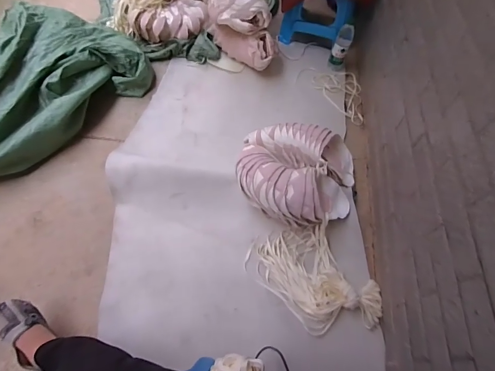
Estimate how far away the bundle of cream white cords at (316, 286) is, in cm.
90.7
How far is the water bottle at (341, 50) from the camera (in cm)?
132.4
